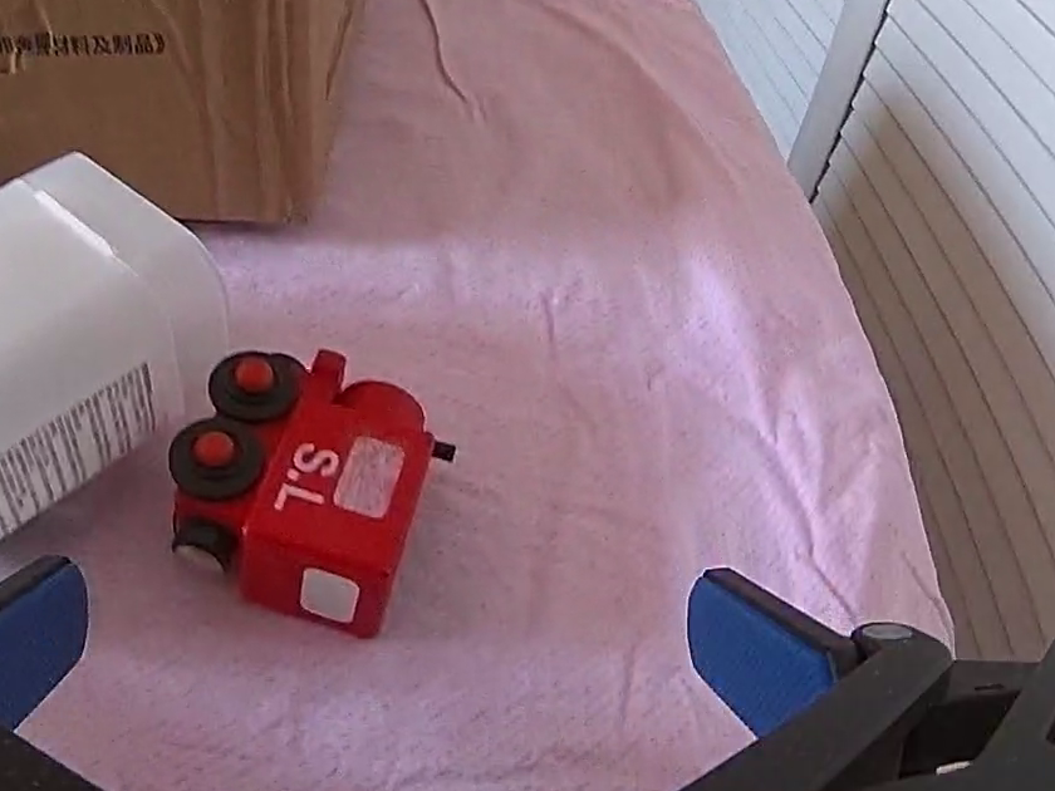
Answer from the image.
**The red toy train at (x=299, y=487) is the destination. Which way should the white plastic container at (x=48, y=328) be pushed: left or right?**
right

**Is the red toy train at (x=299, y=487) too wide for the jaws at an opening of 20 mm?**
Yes.

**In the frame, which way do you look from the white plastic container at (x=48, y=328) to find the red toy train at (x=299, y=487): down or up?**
down

